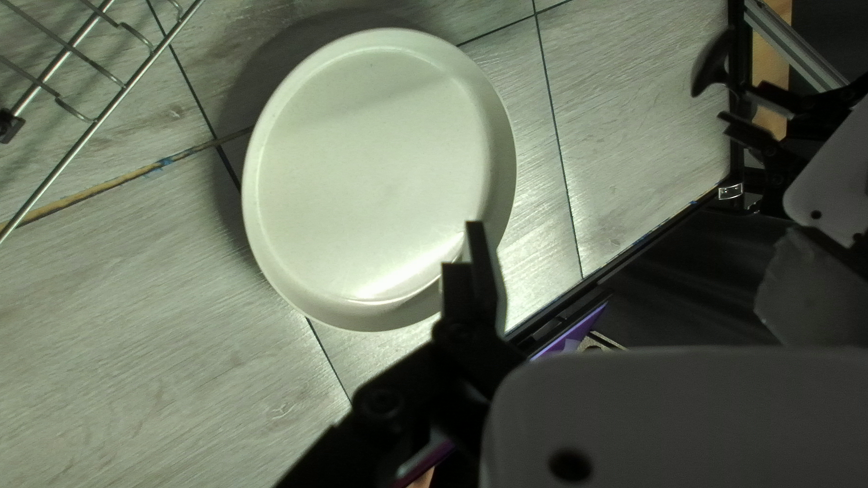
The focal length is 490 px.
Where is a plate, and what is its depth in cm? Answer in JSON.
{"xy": [381, 160], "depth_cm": 41.2}
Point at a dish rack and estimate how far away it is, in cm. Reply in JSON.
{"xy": [40, 80], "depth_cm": 28.1}
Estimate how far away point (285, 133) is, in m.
0.36
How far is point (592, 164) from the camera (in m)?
0.55
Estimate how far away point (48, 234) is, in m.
0.31
